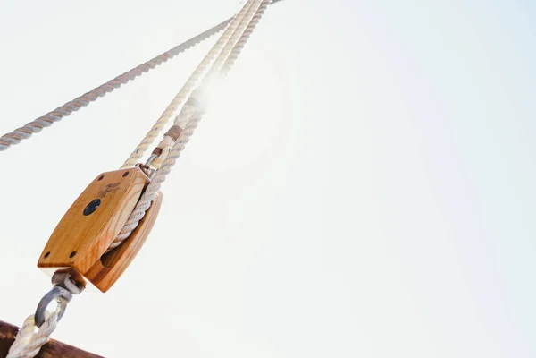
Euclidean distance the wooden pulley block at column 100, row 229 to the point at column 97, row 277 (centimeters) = 6
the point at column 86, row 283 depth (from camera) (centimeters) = 68
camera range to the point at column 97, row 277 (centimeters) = 68
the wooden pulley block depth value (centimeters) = 68
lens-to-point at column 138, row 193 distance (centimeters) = 74
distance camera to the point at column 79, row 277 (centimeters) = 67
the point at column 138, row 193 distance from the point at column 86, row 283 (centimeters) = 13
